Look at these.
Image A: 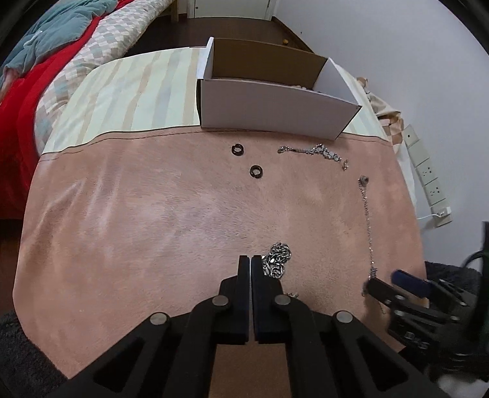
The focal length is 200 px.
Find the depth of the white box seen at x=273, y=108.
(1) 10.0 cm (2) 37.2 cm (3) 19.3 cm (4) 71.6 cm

3

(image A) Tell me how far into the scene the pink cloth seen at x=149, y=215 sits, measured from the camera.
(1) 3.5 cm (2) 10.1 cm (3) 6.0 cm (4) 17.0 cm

4

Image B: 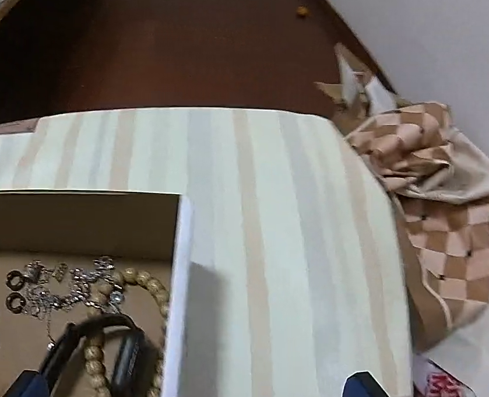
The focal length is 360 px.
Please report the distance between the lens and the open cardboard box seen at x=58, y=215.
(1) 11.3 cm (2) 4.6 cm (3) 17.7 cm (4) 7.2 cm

3

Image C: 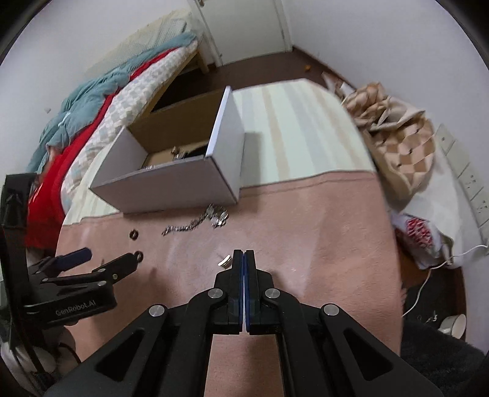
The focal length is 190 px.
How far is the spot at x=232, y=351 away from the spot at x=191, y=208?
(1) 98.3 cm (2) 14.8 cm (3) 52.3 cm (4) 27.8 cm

2

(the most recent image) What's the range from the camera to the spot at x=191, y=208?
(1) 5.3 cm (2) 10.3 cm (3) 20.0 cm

3

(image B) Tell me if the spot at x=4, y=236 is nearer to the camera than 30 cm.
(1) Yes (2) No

1

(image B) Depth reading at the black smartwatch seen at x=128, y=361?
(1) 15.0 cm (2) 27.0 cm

1

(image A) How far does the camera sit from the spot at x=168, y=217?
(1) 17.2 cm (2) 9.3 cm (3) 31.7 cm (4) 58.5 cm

1

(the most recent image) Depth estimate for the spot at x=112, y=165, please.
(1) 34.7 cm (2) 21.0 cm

2

